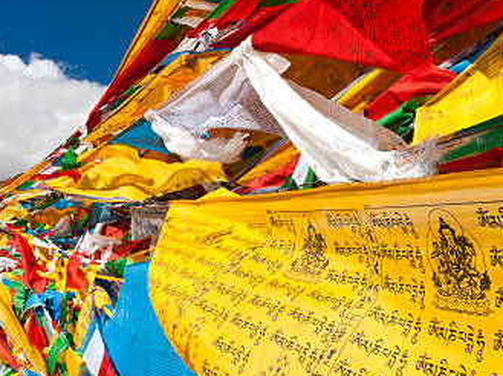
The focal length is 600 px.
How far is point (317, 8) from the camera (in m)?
1.408
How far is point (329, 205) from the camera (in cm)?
100.3
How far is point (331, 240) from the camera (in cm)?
99.4
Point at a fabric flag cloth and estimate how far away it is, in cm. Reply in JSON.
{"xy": [332, 130], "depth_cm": 133.7}
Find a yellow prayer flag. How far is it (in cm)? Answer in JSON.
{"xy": [488, 81], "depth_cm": 126.0}
